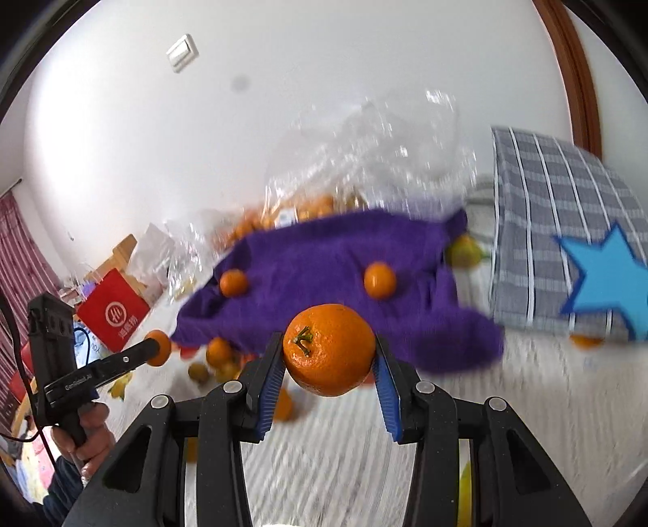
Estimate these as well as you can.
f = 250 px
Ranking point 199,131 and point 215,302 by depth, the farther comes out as point 199,131.
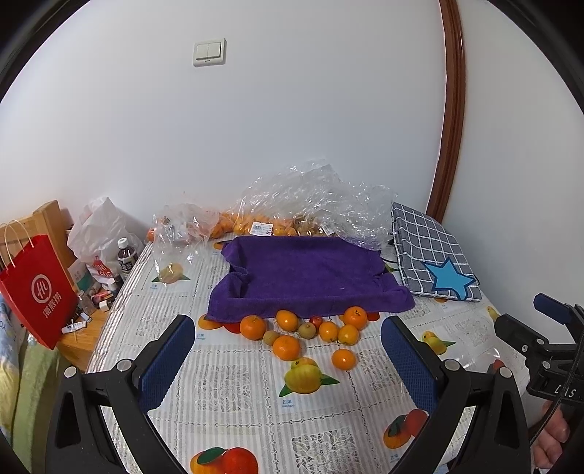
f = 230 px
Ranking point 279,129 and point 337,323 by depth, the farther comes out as point 279,129.
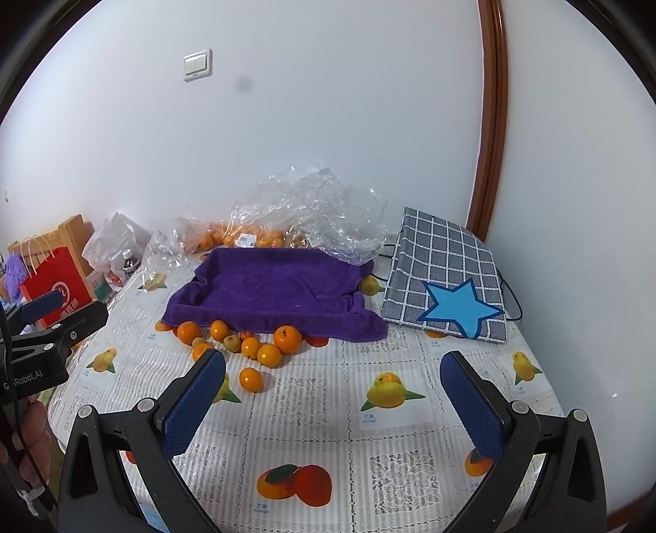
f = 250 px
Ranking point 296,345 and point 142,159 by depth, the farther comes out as point 142,159.
